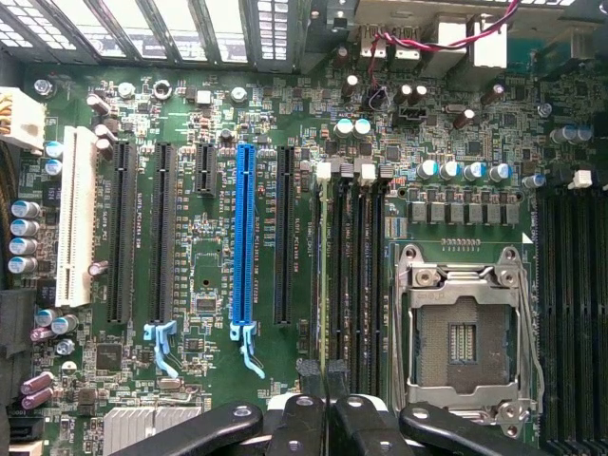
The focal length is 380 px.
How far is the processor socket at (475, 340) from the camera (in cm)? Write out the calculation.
Physical size ≈ 7.7 cm
Edge pixels: (390, 338), (530, 342)
Apparent size = √((530 − 390)² + (342 − 338)²) = 140 px
Depth = focal length × physical size / apparent size = 380 × 7.7 / 140 = 20.9 cm
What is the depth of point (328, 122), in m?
0.20
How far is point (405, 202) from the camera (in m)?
0.20
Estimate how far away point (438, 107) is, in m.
0.20
